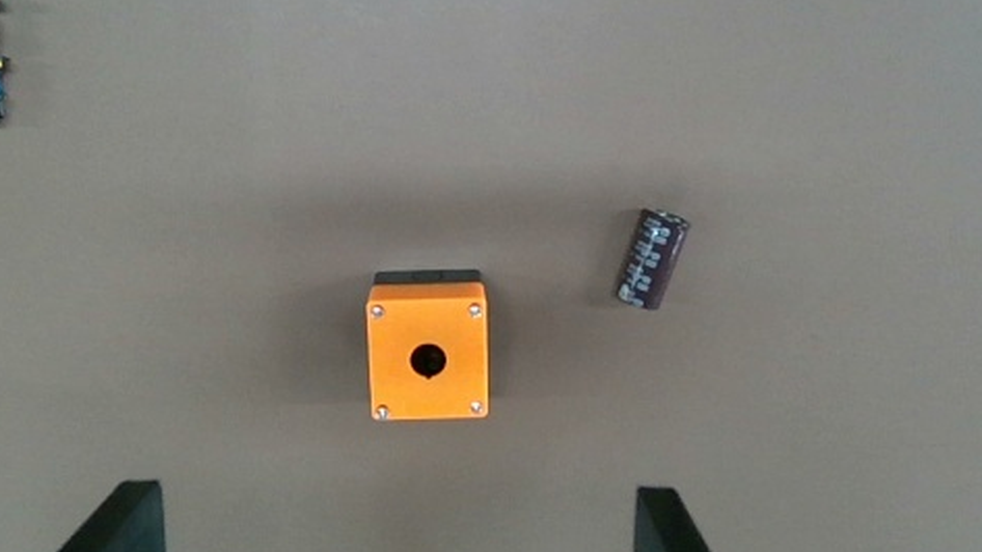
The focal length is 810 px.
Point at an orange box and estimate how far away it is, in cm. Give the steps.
Position in the image: (424, 314)
Opposite edges: (425, 270), (430, 418)
Size in pixels = √((430 − 425)² + (418 − 270)²) = 148 px
True size ≈ 9.3 cm
Distance = focal length × true size / size in pixels = 810 × 9.3 / 148 = 50.9 cm
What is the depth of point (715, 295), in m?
0.548
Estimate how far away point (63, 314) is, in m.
0.540
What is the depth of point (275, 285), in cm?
53.9
